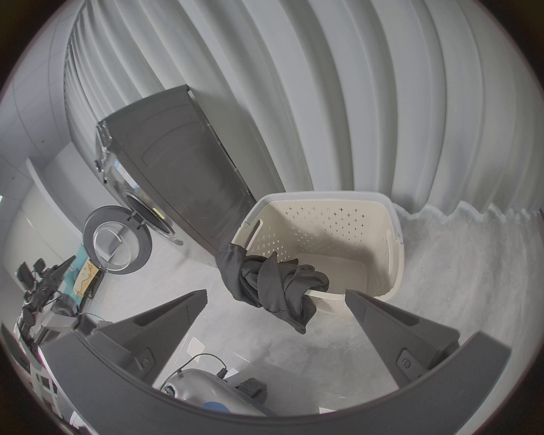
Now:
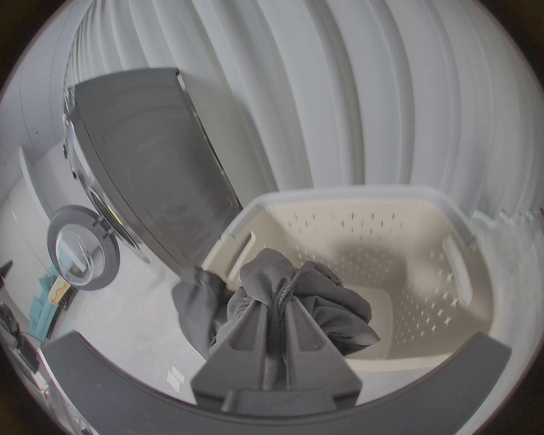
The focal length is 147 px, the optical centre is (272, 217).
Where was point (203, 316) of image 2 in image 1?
[235, 267]
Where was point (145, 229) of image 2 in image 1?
[184, 220]
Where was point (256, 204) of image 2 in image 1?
[262, 200]
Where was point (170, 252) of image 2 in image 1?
[202, 235]
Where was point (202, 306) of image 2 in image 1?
[235, 261]
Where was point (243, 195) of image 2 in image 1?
[253, 186]
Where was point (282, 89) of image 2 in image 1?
[280, 101]
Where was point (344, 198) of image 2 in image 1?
[320, 197]
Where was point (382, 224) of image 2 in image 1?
[349, 215]
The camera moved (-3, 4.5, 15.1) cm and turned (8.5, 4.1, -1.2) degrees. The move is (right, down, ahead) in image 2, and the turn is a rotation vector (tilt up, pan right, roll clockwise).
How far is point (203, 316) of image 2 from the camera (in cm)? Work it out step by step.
In image 1: (235, 267)
Lens distortion: too large to triangulate
Estimated depth ≈ 12.8 cm
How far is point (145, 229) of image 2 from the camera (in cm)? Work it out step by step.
In image 1: (184, 220)
Lens distortion: too large to triangulate
Estimated depth ≈ 30.2 cm
